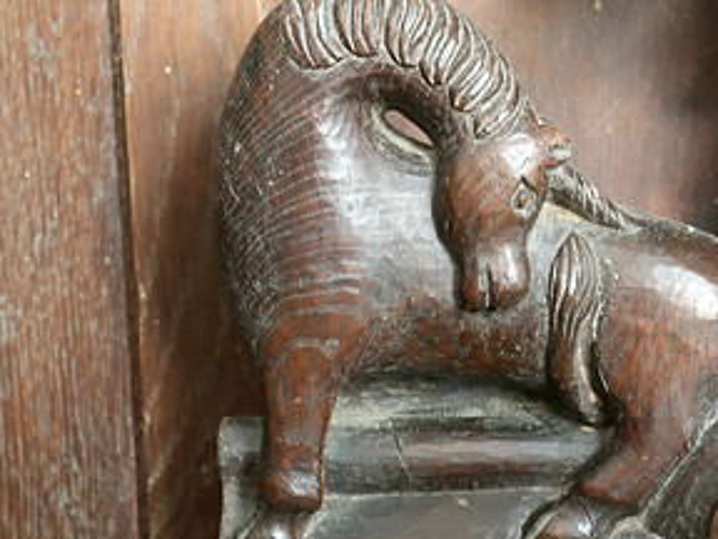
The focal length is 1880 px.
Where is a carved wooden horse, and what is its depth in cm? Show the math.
Pixel: (447, 258)
Endpoints: (238, 78), (676, 452)
Apparent span = sqrt((676 - 238)^2 + (452 - 78)^2) = 576 px
Actual span ≈ 16.9 cm
Distance from the camera = focal length * actual span / apparent span = 1880 * 16.9 / 576 = 55.2 cm
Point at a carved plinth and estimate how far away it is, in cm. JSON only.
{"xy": [445, 532], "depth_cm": 56.0}
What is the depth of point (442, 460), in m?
0.57
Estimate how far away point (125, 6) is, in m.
0.61
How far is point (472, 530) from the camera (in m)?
0.56
